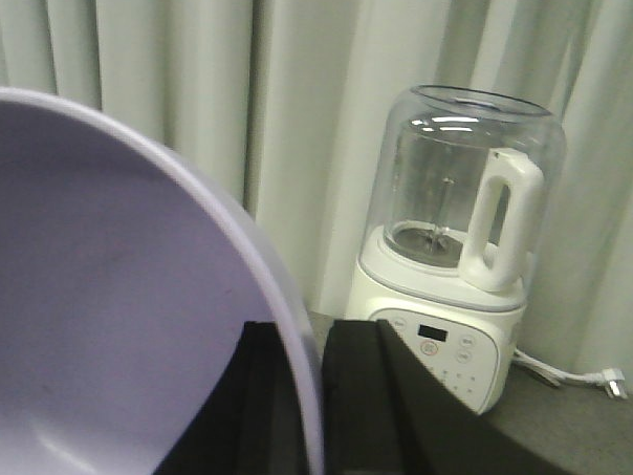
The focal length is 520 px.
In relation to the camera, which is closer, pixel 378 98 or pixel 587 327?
pixel 378 98

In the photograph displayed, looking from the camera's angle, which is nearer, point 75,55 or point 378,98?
point 378,98

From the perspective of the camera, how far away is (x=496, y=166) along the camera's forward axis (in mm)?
543

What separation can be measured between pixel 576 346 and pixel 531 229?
0.953 ft

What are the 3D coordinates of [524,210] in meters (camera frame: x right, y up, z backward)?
(0.211, 0.028, -0.531)

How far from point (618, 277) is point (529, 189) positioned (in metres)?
0.282

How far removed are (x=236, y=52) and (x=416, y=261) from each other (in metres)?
0.369

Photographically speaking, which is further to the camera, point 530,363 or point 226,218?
point 530,363

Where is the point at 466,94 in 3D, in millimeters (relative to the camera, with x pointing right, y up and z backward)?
(177, 168, -609)

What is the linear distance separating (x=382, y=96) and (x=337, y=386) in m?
0.621

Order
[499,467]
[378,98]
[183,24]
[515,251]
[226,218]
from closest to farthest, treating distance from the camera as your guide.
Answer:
1. [499,467]
2. [226,218]
3. [515,251]
4. [378,98]
5. [183,24]

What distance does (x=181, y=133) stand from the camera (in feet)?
2.597

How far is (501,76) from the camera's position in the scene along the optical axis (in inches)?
25.16

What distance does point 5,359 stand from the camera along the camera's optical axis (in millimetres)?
161

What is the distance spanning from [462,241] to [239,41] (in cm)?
39.2

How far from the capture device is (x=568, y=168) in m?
0.654

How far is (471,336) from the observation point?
0.558 metres

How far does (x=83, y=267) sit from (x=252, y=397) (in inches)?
3.67

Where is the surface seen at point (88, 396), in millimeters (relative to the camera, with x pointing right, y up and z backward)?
(-72, -50, -167)

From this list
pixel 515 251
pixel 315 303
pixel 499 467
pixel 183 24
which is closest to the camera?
pixel 499 467

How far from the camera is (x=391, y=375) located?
0.092m

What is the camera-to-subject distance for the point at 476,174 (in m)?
0.560

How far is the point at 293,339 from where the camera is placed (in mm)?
90
